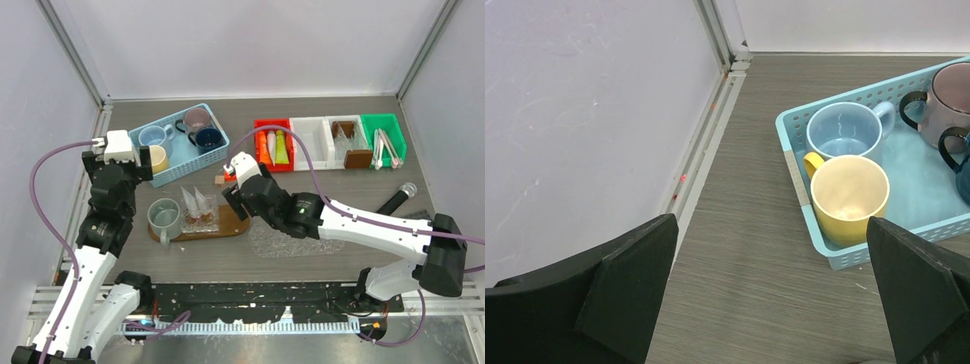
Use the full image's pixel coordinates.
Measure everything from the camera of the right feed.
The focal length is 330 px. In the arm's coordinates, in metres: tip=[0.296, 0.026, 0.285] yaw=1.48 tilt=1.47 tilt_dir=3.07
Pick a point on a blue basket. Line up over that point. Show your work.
Blue basket: at (800, 178)
Where the gripper would land: (813, 331)
Gap right in the image ≈ 0.002 m
Gap up in the image ≈ 0.147 m
Image right, in the arm's axes = (cos(yaw), sin(yaw)) = (cos(1.48), sin(1.48)) = (0.091, 0.996)
Image up, in the arm's axes = (-sin(yaw), cos(yaw)) = (-0.996, 0.091)
Move = gap right * image right + gap up * image up = 0.002 * (0.091, 0.996) + 0.147 * (-0.996, 0.091) = (-0.146, 0.015) m
Target = tip + move = (0.296, 0.026) + (-0.146, 0.015) = (0.150, 0.041) m
Distance to move = sqrt((-0.146)^2 + 0.015^2) = 0.147 m
Lined up before the move (within 0.02 m)? 0.147 >= 0.02, so no
